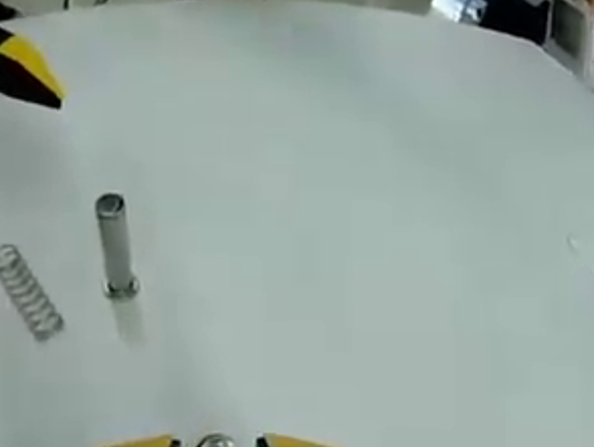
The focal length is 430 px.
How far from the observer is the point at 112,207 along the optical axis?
0.494 ft

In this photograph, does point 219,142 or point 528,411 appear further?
point 219,142

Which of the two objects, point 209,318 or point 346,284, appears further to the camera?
point 346,284

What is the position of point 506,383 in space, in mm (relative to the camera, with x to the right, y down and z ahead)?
(122, 84, 209)

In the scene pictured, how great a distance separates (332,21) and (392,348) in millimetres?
447

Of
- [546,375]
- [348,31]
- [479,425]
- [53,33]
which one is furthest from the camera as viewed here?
[348,31]

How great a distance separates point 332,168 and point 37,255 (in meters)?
0.195

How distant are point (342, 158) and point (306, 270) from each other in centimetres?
10.8

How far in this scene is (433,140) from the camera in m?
0.359

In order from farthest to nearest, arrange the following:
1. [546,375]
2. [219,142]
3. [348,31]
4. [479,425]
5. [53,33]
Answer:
1. [348,31]
2. [53,33]
3. [219,142]
4. [546,375]
5. [479,425]

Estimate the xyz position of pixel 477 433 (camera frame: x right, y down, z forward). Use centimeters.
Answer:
(9.7, 10.1, 18.4)

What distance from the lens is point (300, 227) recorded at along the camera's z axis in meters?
0.247

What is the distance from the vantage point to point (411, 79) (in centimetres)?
43.9

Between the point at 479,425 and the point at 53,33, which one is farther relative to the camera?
the point at 53,33

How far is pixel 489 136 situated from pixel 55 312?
0.408 metres

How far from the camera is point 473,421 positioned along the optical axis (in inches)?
7.42

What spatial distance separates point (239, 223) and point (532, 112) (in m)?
0.464

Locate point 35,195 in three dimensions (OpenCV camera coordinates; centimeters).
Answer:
(-15.0, -1.9, 21.6)

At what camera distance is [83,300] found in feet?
0.592

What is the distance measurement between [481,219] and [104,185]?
0.261 meters

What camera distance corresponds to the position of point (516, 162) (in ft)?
1.253

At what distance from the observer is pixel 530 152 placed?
0.411m

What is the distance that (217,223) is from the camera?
0.767 ft
